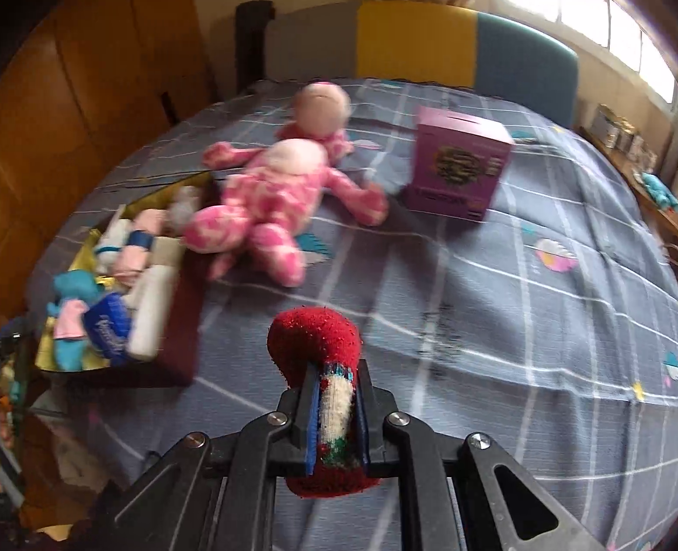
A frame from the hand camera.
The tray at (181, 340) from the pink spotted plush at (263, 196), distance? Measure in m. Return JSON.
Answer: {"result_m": 0.147}
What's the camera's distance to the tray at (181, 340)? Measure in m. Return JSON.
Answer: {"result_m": 0.184}
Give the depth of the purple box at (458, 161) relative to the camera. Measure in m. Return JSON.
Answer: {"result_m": 0.238}
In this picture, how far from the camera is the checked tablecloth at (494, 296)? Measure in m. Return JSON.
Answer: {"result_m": 0.236}
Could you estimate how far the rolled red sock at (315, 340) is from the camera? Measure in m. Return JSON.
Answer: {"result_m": 0.110}
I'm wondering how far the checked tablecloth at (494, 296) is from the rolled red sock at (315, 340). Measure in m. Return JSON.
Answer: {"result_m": 0.209}
